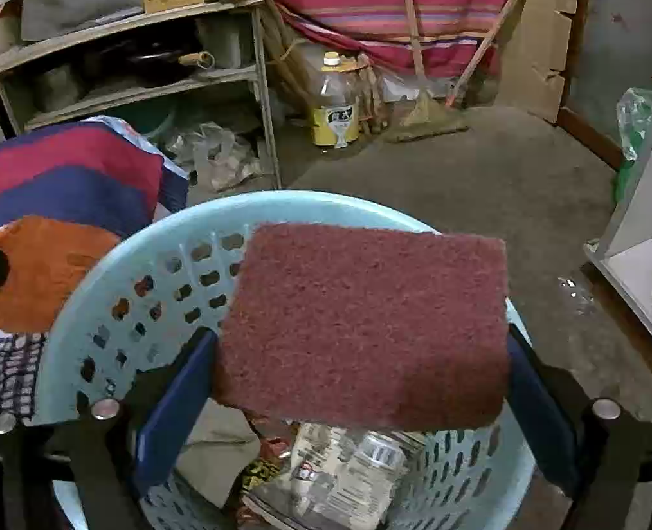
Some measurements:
depth of the surface at x=226, y=163 - 110.4 cm
the pale blue perforated basket at x=96, y=325 z distance from camera - 20.6 cm
farther from viewpoint the surface at x=429, y=10 vs the surface at x=55, y=159 - The surface at x=429, y=10
d_depth(the surface at x=294, y=102, the surface at x=631, y=314) - 47.4 cm
